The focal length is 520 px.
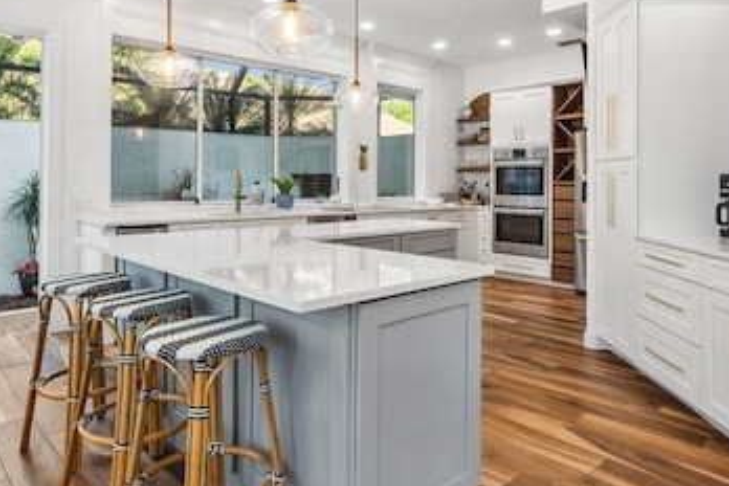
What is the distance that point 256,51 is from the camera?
512cm

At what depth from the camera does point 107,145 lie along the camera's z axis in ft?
14.1

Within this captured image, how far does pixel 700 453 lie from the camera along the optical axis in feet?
8.27

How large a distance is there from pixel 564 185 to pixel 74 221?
5.17 meters

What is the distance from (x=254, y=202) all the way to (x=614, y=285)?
3362 millimetres

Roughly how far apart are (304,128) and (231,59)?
1.20 meters

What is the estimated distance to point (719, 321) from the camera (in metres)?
2.56

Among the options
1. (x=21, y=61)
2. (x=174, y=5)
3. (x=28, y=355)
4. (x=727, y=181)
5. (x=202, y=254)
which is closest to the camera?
(x=202, y=254)

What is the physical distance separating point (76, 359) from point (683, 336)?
2965 mm

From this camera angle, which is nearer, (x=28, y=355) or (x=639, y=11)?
(x=639, y=11)

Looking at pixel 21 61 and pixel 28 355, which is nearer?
pixel 28 355

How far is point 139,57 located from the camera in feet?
15.0

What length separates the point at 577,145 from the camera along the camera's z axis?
5708mm

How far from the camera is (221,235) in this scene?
296 cm

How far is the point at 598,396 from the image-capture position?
313cm

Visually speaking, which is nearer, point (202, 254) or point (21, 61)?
point (202, 254)

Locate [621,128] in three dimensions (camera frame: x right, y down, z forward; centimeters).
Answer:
(173, -79, 344)

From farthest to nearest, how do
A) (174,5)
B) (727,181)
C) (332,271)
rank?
(174,5)
(727,181)
(332,271)

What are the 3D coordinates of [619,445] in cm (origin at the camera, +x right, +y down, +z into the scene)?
(120, 93, 259)

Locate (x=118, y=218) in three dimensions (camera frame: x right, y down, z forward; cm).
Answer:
(-182, -21, 382)

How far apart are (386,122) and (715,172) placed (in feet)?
14.6

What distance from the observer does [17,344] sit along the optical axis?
12.9 ft

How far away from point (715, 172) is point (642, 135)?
53 cm
